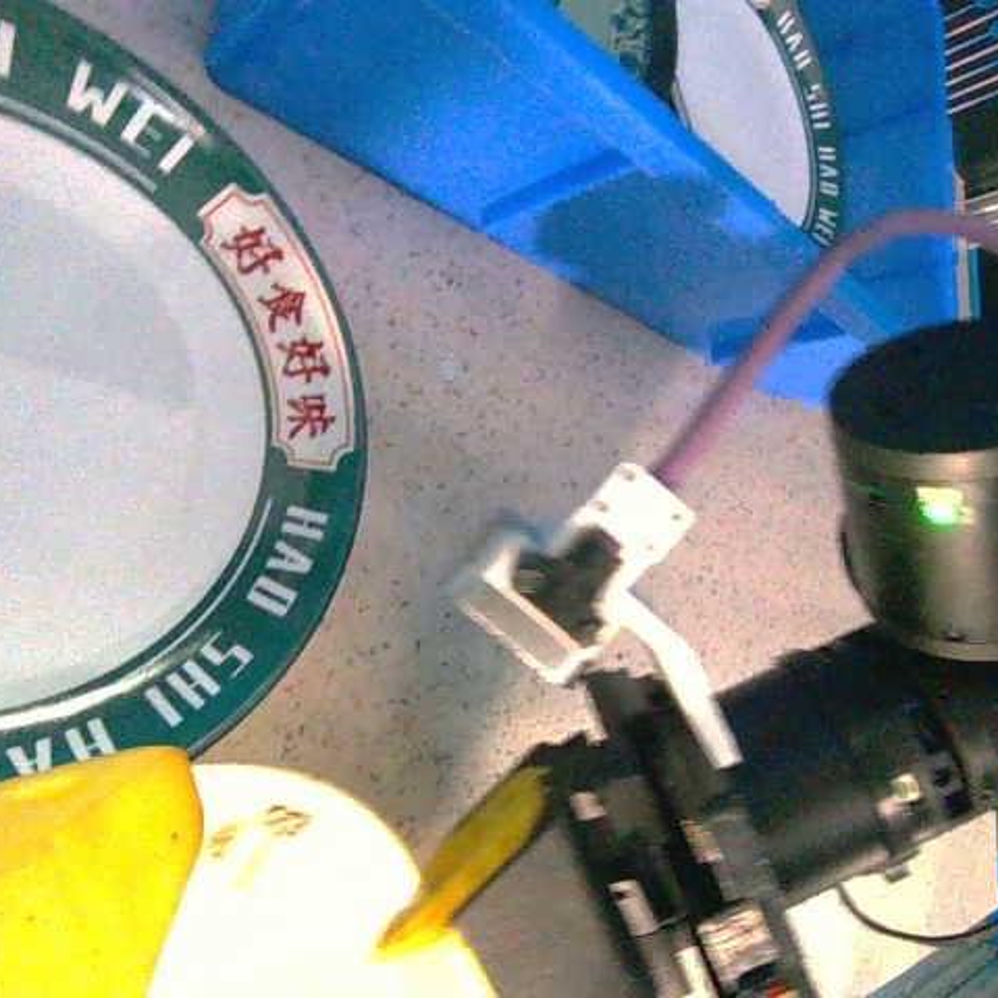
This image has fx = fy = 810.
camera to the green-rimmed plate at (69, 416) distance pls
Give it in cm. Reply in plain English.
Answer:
About 18.5cm.
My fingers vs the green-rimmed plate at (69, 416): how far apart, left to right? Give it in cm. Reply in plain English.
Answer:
Just about 12.2cm to the left.
